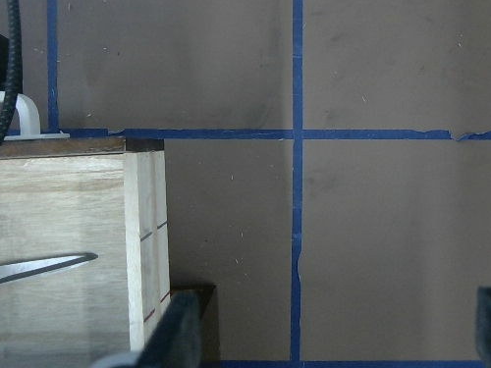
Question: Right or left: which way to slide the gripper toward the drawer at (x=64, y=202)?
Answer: Going by the photo, left.

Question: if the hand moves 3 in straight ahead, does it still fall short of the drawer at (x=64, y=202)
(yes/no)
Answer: Yes.

